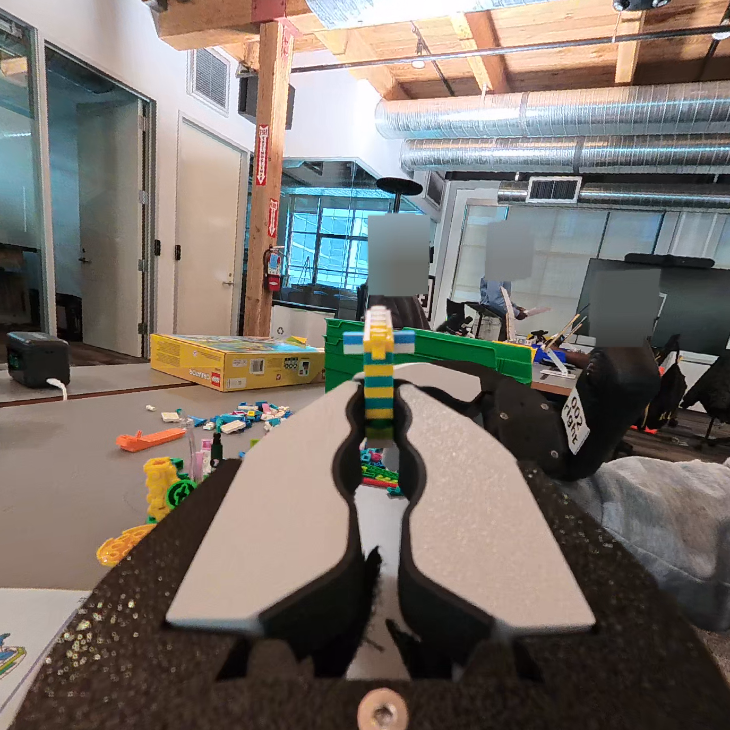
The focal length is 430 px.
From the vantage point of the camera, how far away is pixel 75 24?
3.707 m

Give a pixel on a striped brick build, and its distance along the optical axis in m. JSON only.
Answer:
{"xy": [379, 379], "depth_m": 0.117}

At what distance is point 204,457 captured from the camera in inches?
11.78

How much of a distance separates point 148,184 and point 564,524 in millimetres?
5113

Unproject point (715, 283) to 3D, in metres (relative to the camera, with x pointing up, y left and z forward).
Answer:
(0.852, -3.930, 4.803)

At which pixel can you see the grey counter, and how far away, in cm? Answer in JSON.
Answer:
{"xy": [34, 462], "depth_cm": 33.9}

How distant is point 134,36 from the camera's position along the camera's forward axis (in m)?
4.106

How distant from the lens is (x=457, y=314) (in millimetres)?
3463

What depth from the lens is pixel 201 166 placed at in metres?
4.899

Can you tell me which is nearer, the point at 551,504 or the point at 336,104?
the point at 551,504

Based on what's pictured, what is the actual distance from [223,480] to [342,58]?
541.3 centimetres

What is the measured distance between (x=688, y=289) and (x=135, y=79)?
5928mm

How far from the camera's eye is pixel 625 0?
8.764 feet

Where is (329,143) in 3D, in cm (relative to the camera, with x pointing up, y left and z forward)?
(238.5, 36.4, 516.2)

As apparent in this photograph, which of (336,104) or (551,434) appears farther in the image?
(336,104)

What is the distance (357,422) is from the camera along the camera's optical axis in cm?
11.8

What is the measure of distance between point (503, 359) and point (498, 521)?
2.308ft

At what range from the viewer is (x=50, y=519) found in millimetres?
263
